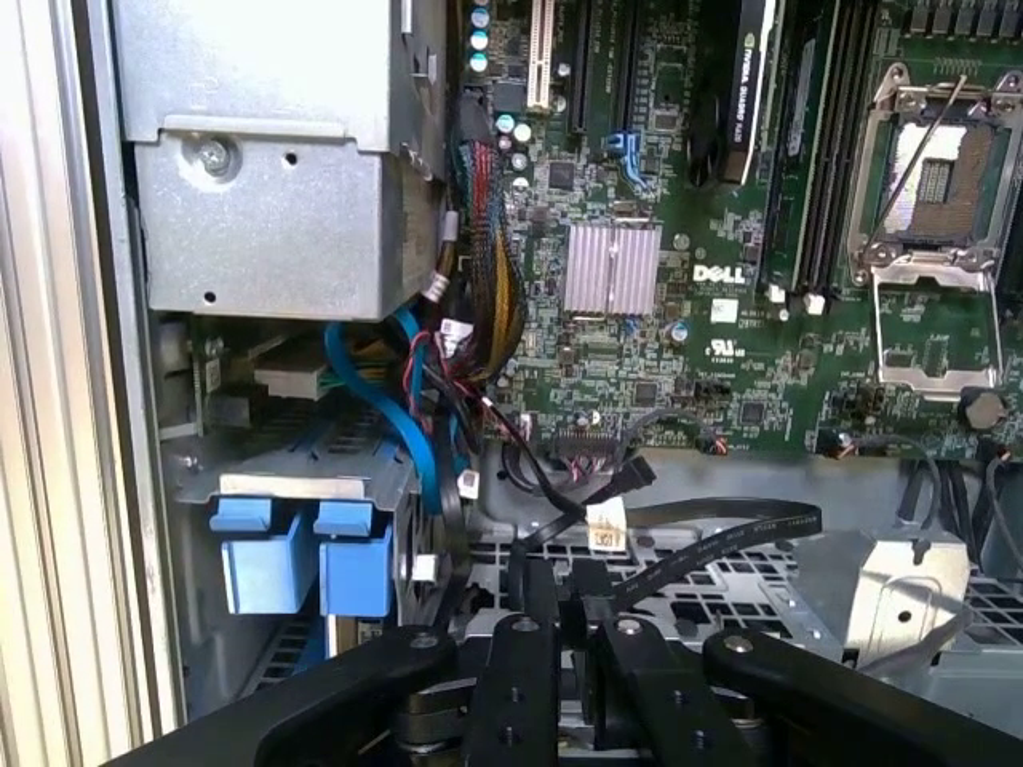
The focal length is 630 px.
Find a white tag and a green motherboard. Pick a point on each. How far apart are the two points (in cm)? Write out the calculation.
White tag: at (605, 518), depth ≈ 22.8 cm
Green motherboard: at (729, 344), depth ≈ 32.1 cm
Difference in the image plane ≈ 10.4 cm
Depth difference = 32.1 − 22.8 = 9.3 cm
Total distance = √(difference in the image plane² + depth difference²) = √(10.4² + 9.3²) = 14.0 cm
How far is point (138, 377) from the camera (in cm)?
16.9
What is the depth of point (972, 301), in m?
0.32
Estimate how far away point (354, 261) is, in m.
0.17
